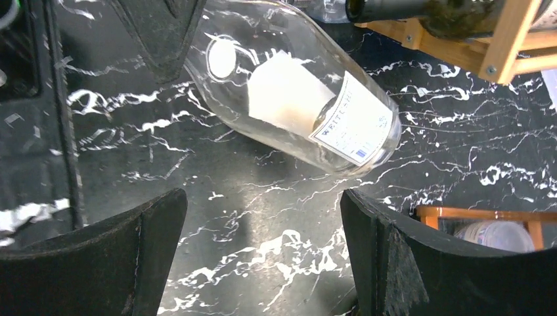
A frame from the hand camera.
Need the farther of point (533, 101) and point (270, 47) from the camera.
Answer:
Point (533, 101).
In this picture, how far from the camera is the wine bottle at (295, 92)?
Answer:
0.18m.
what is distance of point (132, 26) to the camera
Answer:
0.13m.
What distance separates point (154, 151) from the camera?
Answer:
0.31m.
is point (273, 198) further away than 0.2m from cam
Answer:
Yes.
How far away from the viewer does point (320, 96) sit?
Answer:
0.18m.
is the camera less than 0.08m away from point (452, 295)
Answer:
Yes.
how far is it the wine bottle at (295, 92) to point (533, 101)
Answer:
0.50m.
